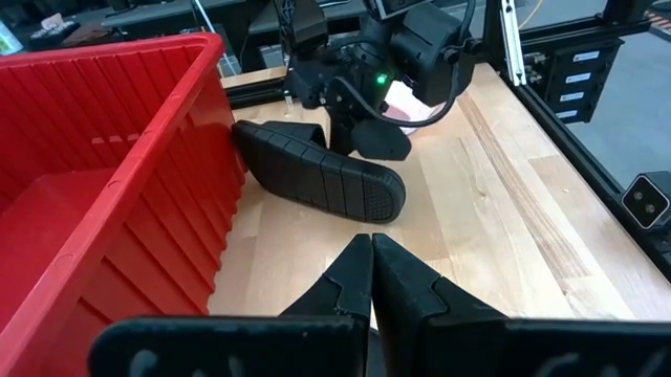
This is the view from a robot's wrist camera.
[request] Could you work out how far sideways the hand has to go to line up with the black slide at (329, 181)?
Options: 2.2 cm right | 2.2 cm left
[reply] 2.2 cm left
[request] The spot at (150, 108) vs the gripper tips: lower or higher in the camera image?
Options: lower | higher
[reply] higher
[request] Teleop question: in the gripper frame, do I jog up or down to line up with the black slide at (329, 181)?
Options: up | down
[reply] down
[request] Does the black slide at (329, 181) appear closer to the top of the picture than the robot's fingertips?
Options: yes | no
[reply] yes
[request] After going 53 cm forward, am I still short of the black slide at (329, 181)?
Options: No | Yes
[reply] No
